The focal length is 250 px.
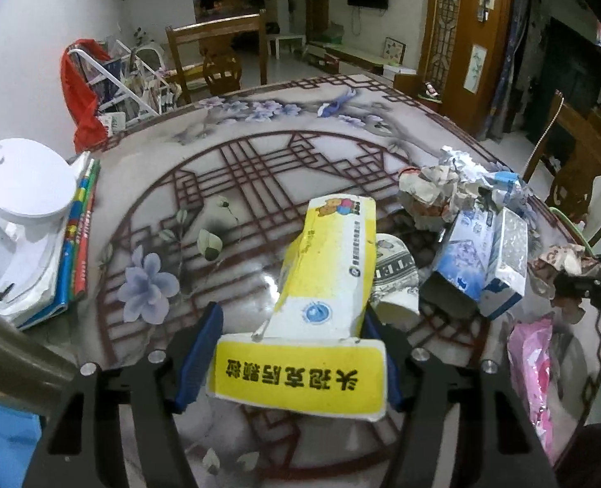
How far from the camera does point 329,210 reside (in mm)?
151

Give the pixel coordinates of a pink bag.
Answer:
(534, 374)

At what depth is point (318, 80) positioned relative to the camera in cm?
54.7

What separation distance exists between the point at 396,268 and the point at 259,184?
7.86 inches

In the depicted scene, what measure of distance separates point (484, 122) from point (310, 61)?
8.633ft

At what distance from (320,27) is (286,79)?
144.6cm

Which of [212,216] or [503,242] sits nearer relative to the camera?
[503,242]

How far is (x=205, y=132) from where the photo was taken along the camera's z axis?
38.1 centimetres

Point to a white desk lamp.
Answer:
(15, 197)

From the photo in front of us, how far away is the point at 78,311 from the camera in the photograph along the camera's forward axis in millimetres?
186

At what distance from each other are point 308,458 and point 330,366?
124 mm

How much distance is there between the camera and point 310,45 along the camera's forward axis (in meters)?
2.874

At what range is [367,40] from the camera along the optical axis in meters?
2.360

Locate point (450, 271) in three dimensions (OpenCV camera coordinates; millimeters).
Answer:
(122, 22, 181)

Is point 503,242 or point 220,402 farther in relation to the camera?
point 503,242

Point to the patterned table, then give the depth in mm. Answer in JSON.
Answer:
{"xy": [250, 168], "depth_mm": 314}

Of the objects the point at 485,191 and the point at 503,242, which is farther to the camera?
the point at 485,191

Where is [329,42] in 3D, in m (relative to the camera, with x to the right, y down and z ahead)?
(0.453, -2.907, 2.794)

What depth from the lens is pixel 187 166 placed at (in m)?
0.322

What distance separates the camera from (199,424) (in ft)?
0.468
